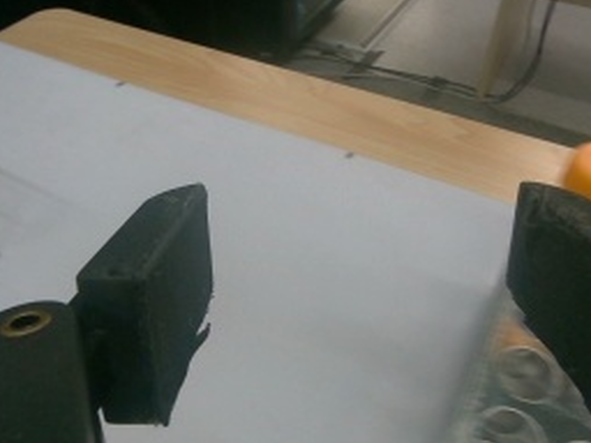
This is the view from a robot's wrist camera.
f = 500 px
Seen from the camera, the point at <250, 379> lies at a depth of 0.237 m.
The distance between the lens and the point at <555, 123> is 1.464 m.
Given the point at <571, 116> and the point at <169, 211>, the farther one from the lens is the point at <571, 116>.
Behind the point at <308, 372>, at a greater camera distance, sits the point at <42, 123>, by 0.138 m.
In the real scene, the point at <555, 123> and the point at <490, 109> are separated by 0.193 m, point to point.
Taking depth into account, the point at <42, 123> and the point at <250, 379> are 0.259 m apart.
